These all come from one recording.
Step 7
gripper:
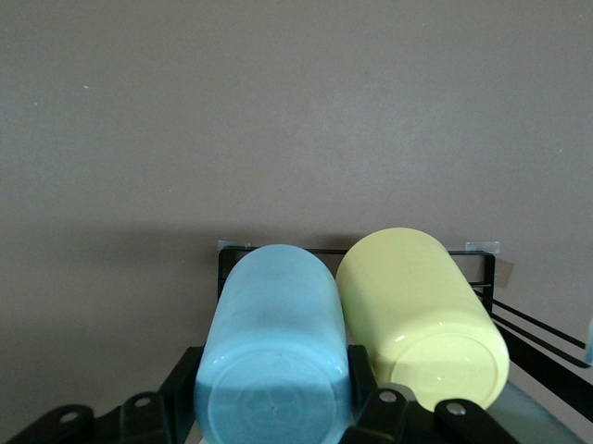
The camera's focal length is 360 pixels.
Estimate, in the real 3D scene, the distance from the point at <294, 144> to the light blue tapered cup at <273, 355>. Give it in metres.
~0.199 metres.
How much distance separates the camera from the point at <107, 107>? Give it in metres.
~0.280 metres.
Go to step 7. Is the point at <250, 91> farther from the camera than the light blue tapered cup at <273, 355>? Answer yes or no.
Yes.
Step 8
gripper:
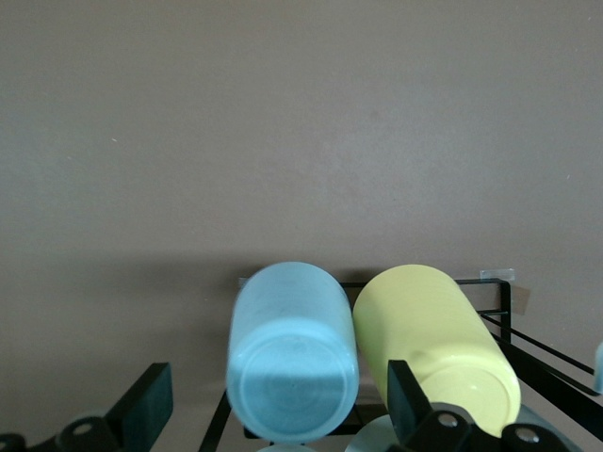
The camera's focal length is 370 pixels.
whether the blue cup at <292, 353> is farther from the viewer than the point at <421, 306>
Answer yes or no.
No.
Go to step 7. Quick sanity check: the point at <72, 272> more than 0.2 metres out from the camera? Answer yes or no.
Yes.
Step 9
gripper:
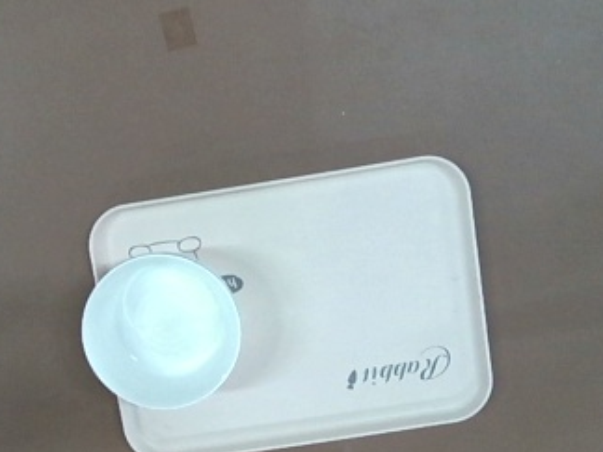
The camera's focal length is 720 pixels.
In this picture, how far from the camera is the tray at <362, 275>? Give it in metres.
~0.592 metres.
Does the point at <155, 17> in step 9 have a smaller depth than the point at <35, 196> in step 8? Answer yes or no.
No.
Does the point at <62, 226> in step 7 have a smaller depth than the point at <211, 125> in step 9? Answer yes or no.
Yes.
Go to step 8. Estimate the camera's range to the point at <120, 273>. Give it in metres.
~0.312 metres.
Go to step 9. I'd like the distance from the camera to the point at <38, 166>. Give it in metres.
~0.563 metres.
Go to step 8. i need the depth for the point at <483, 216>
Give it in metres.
~0.321 metres.
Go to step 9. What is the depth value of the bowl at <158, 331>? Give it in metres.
~0.568 metres.
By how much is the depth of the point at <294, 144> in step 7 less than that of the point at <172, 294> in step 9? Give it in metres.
0.272 metres.
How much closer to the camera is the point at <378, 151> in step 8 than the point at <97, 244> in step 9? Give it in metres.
0.257 metres.
